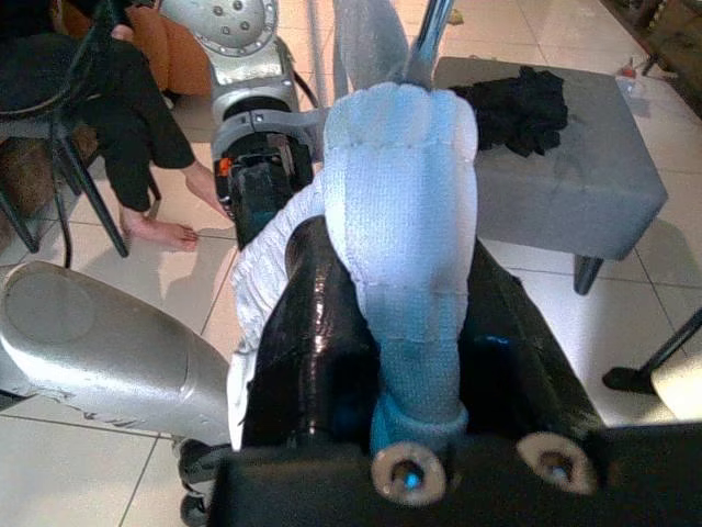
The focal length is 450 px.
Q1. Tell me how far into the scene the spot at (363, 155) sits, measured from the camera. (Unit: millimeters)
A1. Approximately 61 millimeters.

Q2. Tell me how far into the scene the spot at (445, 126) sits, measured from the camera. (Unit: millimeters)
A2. Approximately 62 millimeters.

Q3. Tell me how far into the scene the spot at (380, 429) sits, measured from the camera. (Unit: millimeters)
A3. Approximately 60 millimeters.

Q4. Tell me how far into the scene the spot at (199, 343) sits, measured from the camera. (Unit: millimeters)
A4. Approximately 373 millimeters.

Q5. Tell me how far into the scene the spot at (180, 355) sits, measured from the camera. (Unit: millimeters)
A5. Approximately 344 millimeters.

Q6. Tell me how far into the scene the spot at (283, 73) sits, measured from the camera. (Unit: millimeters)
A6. Approximately 291 millimeters.

